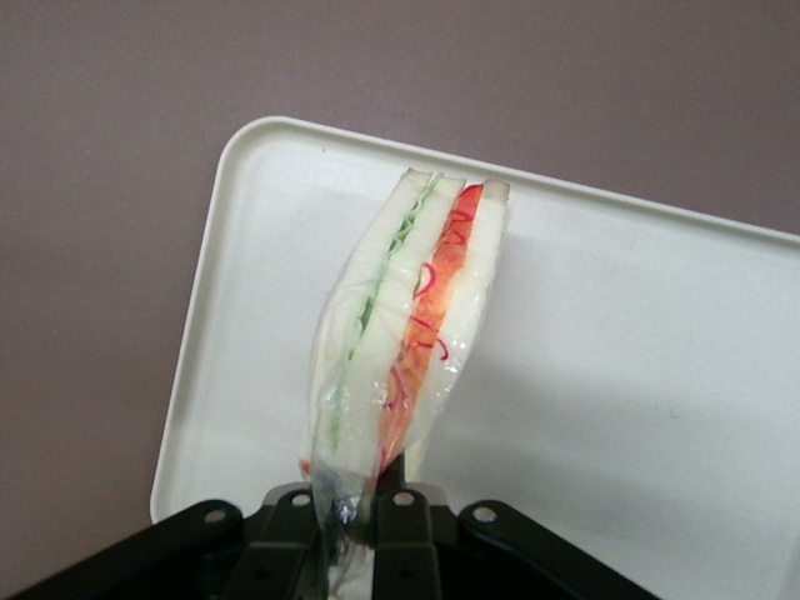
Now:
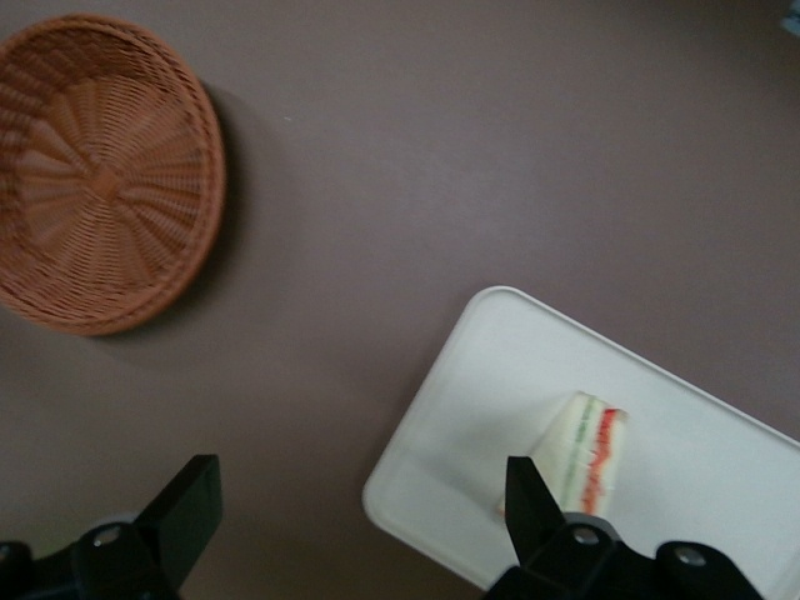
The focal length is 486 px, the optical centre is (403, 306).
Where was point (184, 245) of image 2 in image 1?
out of view
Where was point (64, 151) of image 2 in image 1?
out of view
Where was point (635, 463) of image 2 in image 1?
[550, 348]
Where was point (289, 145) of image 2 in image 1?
out of view
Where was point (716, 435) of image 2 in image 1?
[662, 267]
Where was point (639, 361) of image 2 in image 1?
[510, 185]
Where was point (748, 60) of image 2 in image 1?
out of view
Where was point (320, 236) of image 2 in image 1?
out of view
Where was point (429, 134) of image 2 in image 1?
out of view
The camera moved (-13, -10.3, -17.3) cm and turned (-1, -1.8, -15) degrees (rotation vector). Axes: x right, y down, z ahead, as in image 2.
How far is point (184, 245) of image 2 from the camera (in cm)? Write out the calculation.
Match in image 1: out of view, so can't triangulate
Estimated depth ≈ 47.4 cm
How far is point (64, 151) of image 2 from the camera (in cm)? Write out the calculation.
Match in image 1: out of view, so can't triangulate
Estimated depth ≈ 49.3 cm
